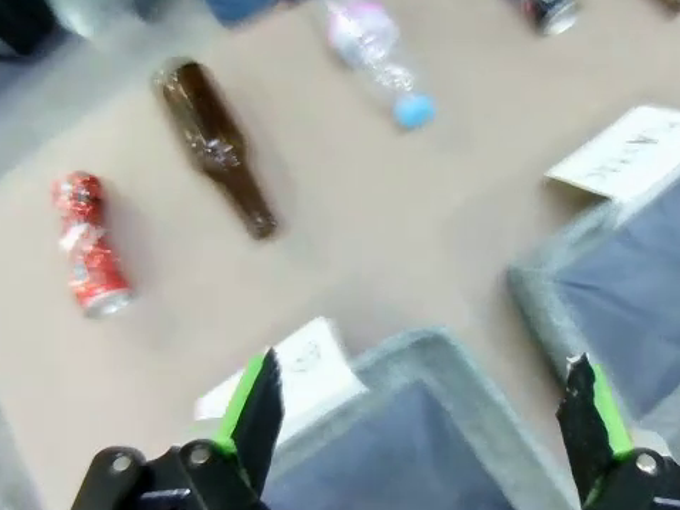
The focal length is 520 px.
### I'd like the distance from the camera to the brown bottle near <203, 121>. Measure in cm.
About 42.8 centimetres

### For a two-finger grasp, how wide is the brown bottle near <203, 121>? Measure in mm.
About 48 millimetres

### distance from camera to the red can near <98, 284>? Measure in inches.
About 15.7 inches

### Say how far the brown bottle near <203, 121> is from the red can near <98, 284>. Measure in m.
About 0.171 metres

